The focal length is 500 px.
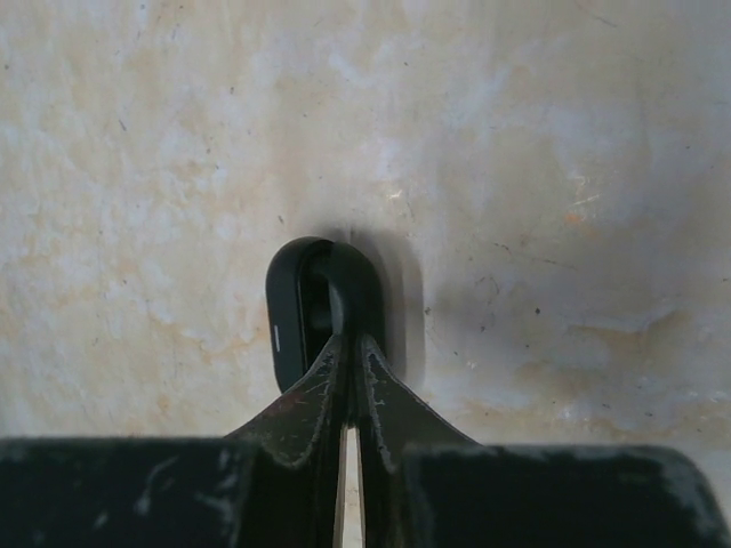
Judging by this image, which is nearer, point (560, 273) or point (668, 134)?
point (668, 134)

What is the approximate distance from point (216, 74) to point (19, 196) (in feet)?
0.736

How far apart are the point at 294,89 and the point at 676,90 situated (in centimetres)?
11.8

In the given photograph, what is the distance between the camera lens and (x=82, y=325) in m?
0.319

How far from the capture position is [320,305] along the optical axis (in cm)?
16.4

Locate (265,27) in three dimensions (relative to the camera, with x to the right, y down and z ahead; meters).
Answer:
(-0.036, -0.088, 0.177)

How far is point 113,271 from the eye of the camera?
0.279 metres

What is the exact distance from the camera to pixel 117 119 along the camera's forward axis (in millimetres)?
245

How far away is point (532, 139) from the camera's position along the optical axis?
0.132m

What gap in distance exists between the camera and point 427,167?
0.152 meters

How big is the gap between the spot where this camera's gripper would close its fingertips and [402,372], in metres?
0.034

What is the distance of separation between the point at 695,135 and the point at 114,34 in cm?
24.1

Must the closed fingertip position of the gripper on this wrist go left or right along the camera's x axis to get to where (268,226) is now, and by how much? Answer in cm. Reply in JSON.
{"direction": "left", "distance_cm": 3.5}

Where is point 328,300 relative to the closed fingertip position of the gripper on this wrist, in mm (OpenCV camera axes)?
(-9, -13, 16)

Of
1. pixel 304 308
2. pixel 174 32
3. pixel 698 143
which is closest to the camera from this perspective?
pixel 698 143

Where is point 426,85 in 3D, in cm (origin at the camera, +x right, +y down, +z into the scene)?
(1.8, -5.6, 14.6)

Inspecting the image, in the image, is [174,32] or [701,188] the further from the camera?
[174,32]

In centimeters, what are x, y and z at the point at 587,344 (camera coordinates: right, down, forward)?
(6.1, 1.9, 13.5)

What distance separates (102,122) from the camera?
0.253 m

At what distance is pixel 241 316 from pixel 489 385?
11.6 centimetres

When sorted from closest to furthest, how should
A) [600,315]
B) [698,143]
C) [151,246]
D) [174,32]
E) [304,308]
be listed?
[698,143] → [600,315] → [304,308] → [174,32] → [151,246]

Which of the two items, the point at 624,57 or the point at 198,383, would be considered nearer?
the point at 624,57

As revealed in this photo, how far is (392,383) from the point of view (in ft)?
0.338

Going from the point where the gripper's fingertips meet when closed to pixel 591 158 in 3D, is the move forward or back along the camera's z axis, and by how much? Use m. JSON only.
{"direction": "back", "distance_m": 0.024}

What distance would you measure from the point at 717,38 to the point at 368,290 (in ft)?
0.356

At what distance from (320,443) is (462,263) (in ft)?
0.300

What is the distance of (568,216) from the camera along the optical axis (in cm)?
13.1
